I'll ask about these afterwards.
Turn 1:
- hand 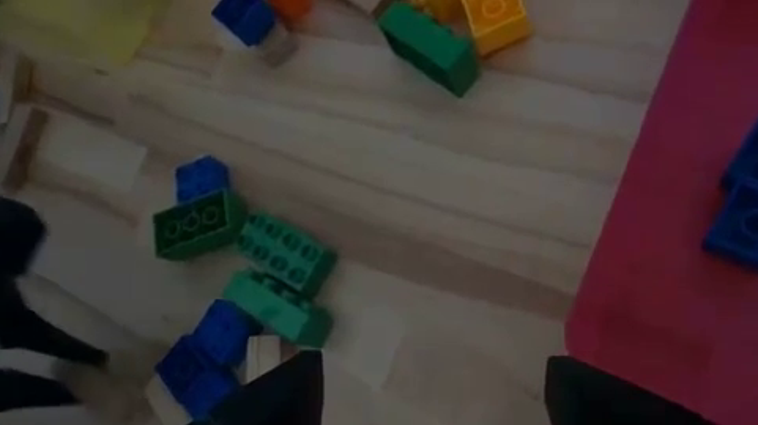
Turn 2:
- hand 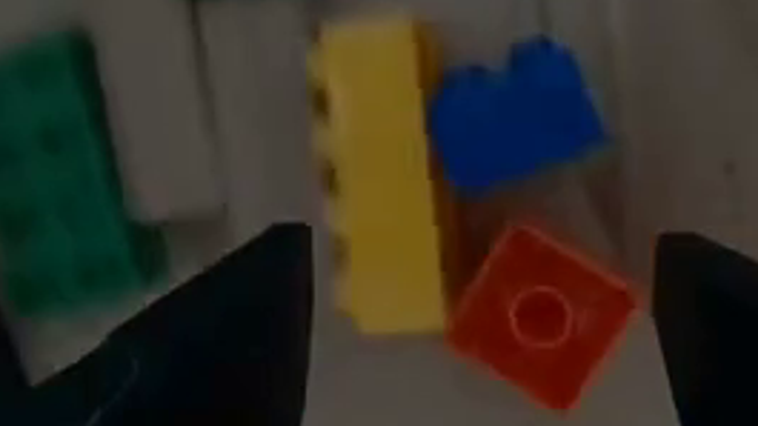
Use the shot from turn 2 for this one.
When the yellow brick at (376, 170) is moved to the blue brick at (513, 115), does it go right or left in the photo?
Right
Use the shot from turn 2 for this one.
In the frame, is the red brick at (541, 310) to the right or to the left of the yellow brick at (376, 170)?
Right
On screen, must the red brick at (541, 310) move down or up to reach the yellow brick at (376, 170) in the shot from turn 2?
Up
